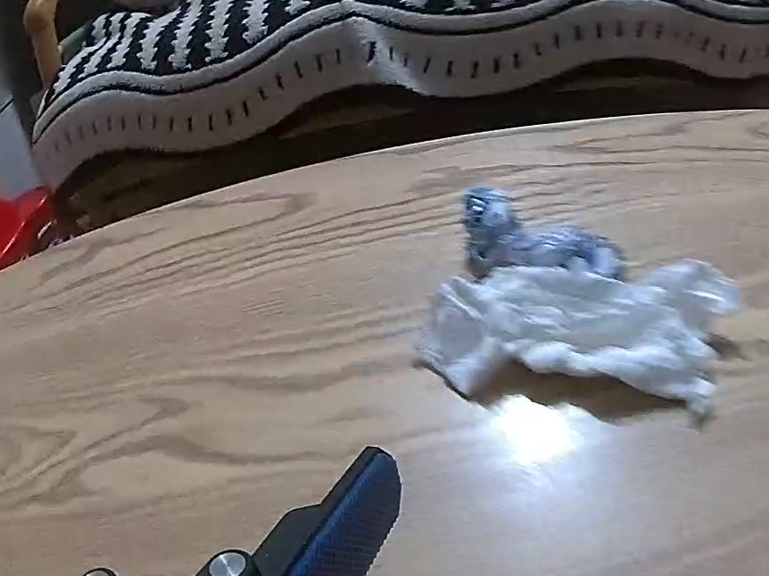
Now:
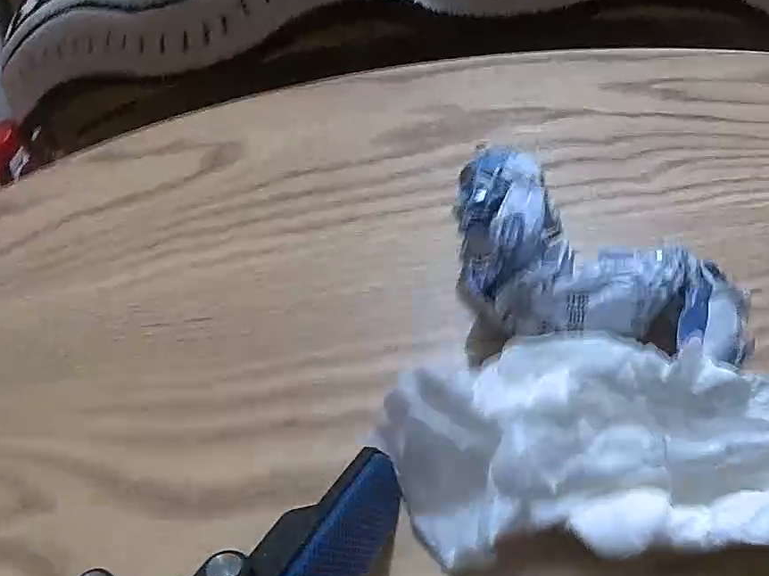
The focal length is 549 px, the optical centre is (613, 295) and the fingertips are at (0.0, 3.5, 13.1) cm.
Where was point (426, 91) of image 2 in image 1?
[430, 159]
